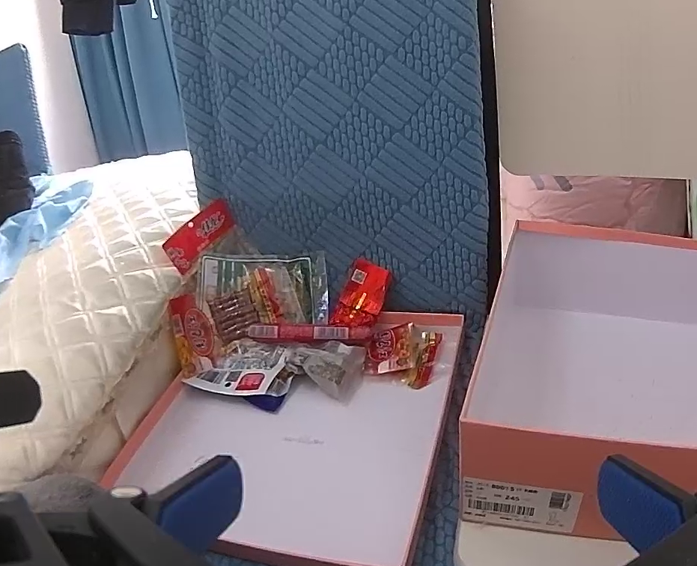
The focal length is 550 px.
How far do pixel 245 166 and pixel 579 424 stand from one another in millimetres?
459

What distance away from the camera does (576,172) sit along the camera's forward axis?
55.4cm

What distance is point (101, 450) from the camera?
0.510 m

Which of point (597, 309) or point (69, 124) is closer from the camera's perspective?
point (597, 309)

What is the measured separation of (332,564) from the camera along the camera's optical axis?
1.287 ft

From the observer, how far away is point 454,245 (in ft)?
1.961

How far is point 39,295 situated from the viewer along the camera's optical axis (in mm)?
619

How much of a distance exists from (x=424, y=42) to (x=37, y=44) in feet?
6.778

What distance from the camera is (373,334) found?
2.086 ft

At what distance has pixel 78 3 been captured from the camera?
137.9 centimetres

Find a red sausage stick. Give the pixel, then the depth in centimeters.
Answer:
(311, 333), 63.4 centimeters

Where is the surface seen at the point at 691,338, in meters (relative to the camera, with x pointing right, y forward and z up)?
(0.377, 0.527, -0.055)

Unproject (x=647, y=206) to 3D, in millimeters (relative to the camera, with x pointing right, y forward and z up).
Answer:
(620, 1037, 174)

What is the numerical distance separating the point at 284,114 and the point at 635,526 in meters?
0.562

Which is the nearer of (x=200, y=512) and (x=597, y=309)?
(x=200, y=512)

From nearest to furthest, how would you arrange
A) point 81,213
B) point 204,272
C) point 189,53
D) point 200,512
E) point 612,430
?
point 200,512, point 612,430, point 189,53, point 204,272, point 81,213

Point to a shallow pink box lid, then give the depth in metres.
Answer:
(308,457), 0.521 metres

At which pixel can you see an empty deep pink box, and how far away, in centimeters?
(644, 382), 49.2 centimeters

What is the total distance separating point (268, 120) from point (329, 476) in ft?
1.257

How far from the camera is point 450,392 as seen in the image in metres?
0.548
